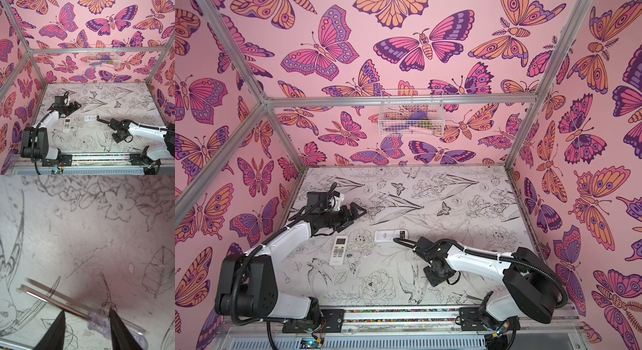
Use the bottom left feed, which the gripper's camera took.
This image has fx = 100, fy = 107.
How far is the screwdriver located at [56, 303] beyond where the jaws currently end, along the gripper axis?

0.9 cm

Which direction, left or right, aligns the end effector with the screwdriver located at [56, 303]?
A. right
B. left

B.

